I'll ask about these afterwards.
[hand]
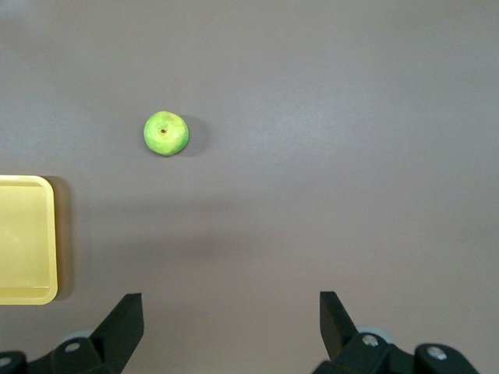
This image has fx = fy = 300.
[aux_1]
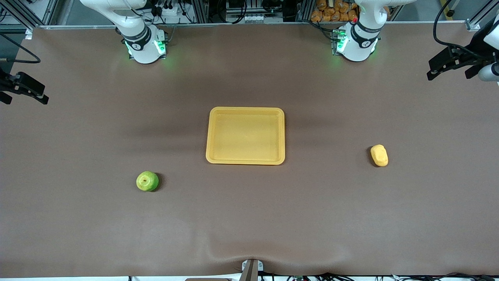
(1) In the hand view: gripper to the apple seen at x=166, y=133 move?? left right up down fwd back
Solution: left: 13.8 cm / up: 11.3 cm / forward: 39.5 cm
